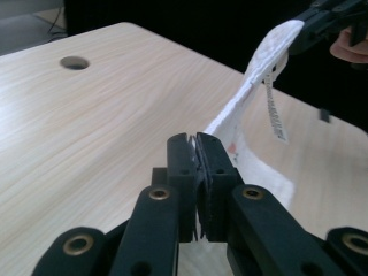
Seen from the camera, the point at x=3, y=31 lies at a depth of 162.3 cm.
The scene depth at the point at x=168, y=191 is 7.4 cm.
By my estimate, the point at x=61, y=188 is 25.3 cm from the camera.
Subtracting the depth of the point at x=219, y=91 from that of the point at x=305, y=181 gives -12.4 cm.
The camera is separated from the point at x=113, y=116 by 35.4 cm.
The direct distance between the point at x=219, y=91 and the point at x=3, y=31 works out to 185.5 cm.
